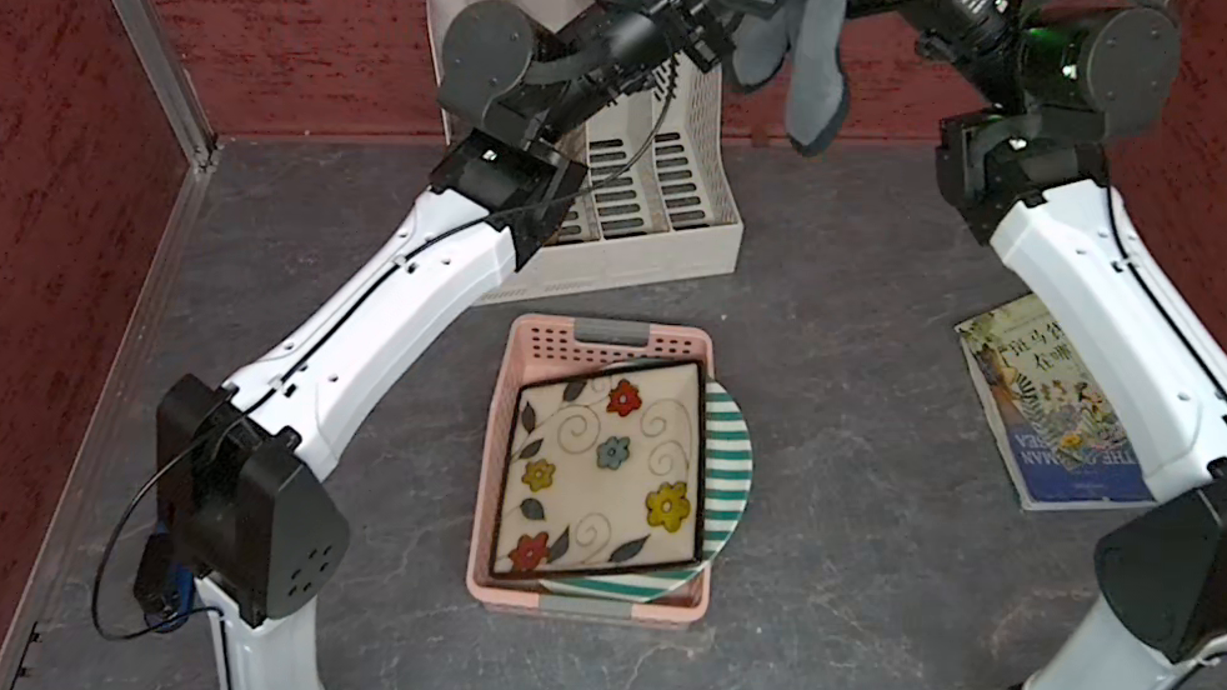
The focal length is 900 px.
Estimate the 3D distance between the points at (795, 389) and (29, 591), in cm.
81.4
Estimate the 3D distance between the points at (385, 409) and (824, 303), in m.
0.52
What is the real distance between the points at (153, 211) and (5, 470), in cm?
40.3
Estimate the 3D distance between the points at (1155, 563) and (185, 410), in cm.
51.6
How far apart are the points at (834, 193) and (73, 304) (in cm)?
91.2
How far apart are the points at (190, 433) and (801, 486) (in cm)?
64.9
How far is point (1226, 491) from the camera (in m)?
0.44
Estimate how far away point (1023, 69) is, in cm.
50.9
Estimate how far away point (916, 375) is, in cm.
101.4
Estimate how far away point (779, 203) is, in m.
1.17
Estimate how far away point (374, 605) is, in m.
0.85
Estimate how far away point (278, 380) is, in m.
0.48
